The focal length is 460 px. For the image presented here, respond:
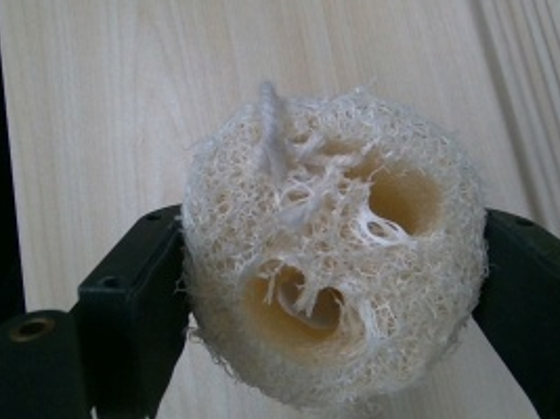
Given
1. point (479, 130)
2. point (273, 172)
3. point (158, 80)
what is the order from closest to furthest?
point (273, 172)
point (479, 130)
point (158, 80)

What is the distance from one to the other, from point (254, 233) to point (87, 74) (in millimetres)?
168

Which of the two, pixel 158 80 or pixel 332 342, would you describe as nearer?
pixel 332 342

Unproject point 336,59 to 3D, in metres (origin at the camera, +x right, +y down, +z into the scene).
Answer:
(0.024, -0.063, 0.189)

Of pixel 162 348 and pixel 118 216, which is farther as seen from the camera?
pixel 118 216

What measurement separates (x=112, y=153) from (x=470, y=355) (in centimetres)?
16.5

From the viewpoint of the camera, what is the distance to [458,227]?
74mm

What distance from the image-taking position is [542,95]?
0.578 ft

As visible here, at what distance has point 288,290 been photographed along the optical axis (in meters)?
0.077

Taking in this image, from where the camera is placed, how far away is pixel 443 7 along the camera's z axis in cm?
18.6

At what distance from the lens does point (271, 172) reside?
0.072 m

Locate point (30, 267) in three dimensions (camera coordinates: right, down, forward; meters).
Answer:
(-0.106, 0.024, 0.195)

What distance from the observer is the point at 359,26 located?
0.623 ft

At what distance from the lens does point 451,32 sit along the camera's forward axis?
0.604 feet

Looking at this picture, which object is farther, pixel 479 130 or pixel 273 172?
pixel 479 130

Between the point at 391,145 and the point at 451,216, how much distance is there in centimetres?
1.5

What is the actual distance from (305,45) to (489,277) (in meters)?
0.138

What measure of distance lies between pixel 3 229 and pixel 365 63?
274mm

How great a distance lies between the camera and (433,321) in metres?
0.073

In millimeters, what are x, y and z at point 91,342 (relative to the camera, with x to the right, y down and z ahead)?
(-28, 19, 67)

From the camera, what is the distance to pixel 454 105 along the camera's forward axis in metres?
0.180

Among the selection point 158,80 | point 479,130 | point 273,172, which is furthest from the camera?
point 158,80

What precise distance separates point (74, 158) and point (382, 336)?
17.0cm
